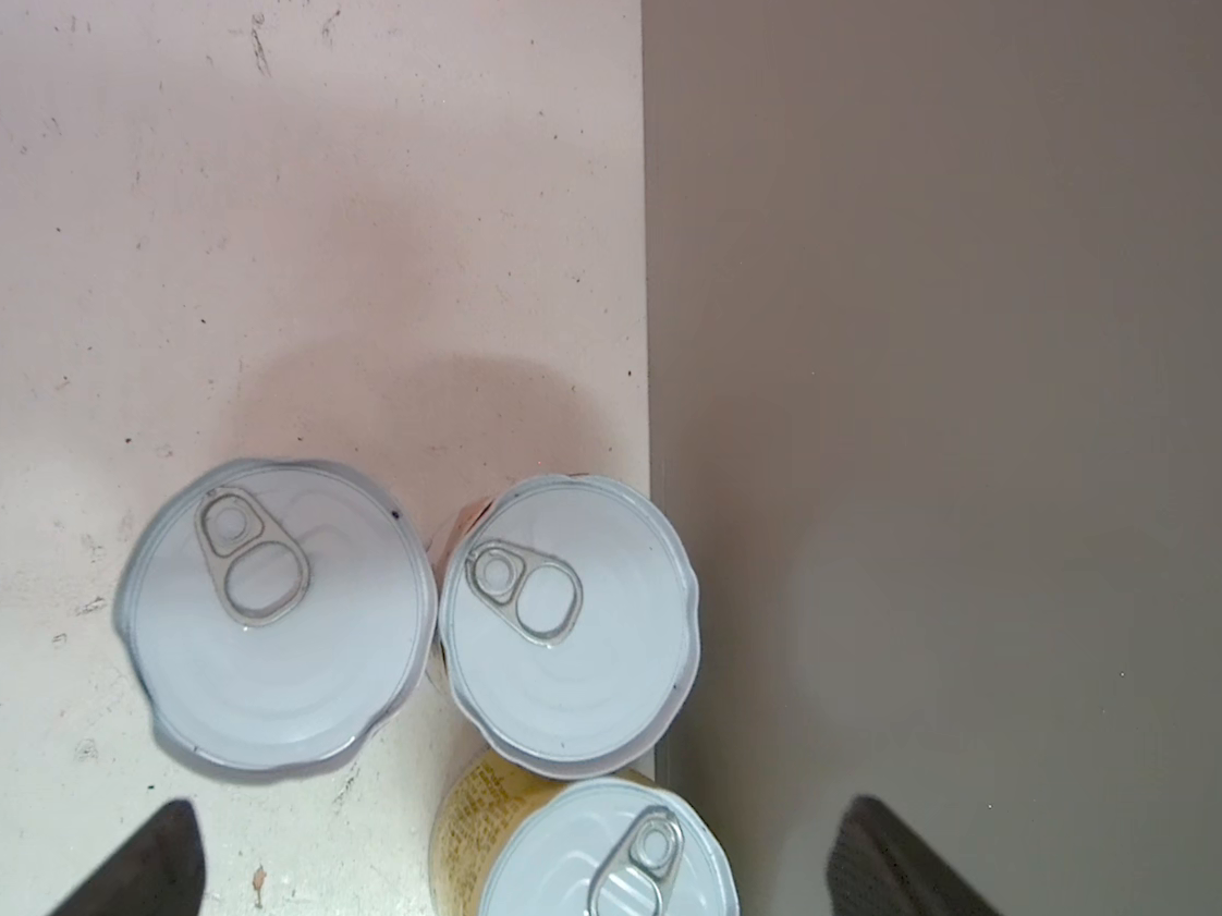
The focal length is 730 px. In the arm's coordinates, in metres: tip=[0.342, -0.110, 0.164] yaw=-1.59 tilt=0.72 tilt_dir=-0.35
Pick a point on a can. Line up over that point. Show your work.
Can: at (278, 583)
Spot straight below the gripper: (376, 701)
Offset right in the picture: about -0.032 m
Offset up in the picture: about 0.034 m
Picture right, in the arm's axes = (cos(yaw), sin(yaw)) = (cos(-1.59), sin(-1.59)) = (-0.019, -1.000)
Picture up, in the arm's axes = (-sin(yaw), cos(yaw)) = (1.000, -0.019)
Move = offset right * picture right + offset up * picture up = -0.032 * (-0.019, -1.000) + 0.034 * (1.000, -0.019) = (0.035, 0.031) m
Target = tip + move = (0.342, -0.110) + (0.035, 0.031) = (0.377, -0.079) m
Distance to move = sqrt(0.035^2 + 0.031^2) = 0.047 m
Lined up already (within 0.02 m)? 0.047 >= 0.02, so no
